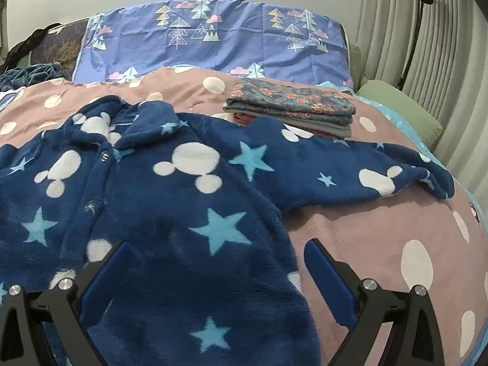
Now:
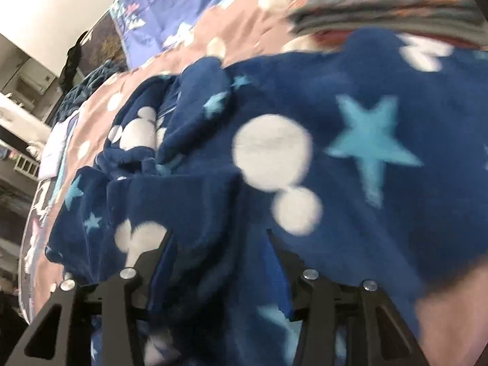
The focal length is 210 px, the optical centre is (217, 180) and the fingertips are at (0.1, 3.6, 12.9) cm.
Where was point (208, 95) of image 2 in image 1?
[164, 122]
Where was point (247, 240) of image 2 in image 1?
[177, 193]
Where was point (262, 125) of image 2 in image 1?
[194, 146]
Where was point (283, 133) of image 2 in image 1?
[206, 152]
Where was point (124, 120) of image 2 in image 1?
[88, 113]
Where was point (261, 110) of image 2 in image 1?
[195, 140]
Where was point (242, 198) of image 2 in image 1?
[176, 176]
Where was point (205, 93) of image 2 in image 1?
[161, 120]
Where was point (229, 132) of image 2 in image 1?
[172, 145]
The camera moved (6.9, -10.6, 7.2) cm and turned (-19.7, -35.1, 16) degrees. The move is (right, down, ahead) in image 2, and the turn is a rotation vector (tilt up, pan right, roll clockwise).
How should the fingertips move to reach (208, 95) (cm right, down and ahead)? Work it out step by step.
In image 1: (164, 122)
Lens distortion: small
Without the rotation = (164, 122) rotated by (19.7, 35.1, -16) degrees = (270, 31)
Parallax in y = 31 − 95 = -64 px
Pixels from centre = 31 − 180 = -149 px
Depth = (focal length × move down − pixels from centre × move ahead) / parallax = (210 × (-10.6) − (-149) × 7.2) / (-64) = (-2226 − (-1072.8)) / (-64) = -1153.2 / (-64) = 18.0 cm
Right of the camera ≈ -0.8 cm
Down from the camera ≈ -7.8 cm
From the fingertips = (right, down, depth) − fingertips = (-0.8, -7.8, 18.0) − (0.1, 3.6, 12.9) = (-0.9, -11.4, 5.1) cm
Between the fingers? no
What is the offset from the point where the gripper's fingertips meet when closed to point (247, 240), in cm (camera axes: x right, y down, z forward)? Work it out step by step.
In image 1: (177, 193)
Lens distortion: small
Without the rotation = (177, 193) rotated by (19.7, 35.1, -16) degrees = (307, 108)
Parallax in y = 108 − 240 = -132 px
Pixels from centre = 108 − 180 = -72 px
Depth = (focal length × move down − pixels from centre × move ahead) / parallax = (210 × (-10.6) − (-72) × 7.2) / (-132) = (-2226 − (-518.4)) / (-132) = -1707.6 / (-132) = 12.9 cm
Right of the camera ≈ 2.0 cm
Down from the camera ≈ 3.8 cm
From the fingertips = (right, down, depth) − fingertips = (2.0, 3.8, 12.9) − (0.1, 3.6, 12.9) = (1.9, 0.2, 0.0) cm
Between the fingers? yes
